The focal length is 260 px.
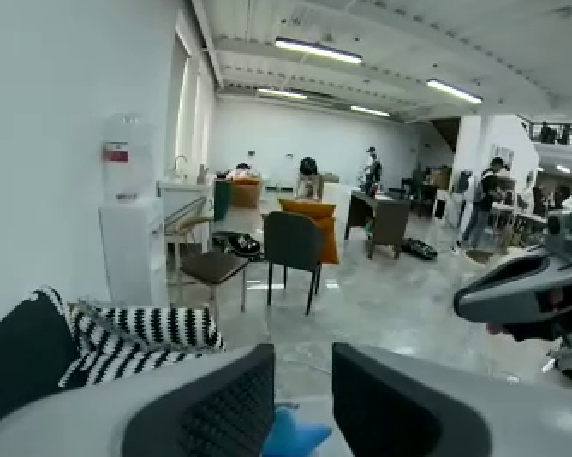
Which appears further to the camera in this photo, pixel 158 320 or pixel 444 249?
pixel 444 249

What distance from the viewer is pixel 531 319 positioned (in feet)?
0.480

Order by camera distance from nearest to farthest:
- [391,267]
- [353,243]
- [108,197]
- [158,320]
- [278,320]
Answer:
[158,320]
[108,197]
[278,320]
[391,267]
[353,243]

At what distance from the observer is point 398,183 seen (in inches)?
195.87

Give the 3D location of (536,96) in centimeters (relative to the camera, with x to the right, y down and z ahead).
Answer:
(387.7, -206.1, 266.1)

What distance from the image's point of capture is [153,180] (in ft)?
4.798

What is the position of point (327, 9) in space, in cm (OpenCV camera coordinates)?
(36.2, -210.4, 198.0)

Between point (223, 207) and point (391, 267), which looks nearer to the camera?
point (391, 267)

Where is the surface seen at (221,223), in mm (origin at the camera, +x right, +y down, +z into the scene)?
(-945, -73, 3756)

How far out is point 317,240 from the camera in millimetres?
1639

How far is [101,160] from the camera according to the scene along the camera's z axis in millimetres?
1241

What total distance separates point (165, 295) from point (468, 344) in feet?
7.397

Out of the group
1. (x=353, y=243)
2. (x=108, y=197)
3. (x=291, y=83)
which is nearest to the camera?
(x=108, y=197)

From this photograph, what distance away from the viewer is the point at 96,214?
4.077 feet

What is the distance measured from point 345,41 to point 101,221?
3.479m

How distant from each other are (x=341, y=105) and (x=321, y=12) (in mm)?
2397

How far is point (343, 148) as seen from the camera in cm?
482.6

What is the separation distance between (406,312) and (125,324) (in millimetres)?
2024

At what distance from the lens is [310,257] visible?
169.8 cm

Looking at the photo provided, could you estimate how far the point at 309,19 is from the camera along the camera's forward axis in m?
2.520

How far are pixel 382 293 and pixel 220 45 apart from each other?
12.882 feet

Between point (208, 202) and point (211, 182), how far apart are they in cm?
23.8
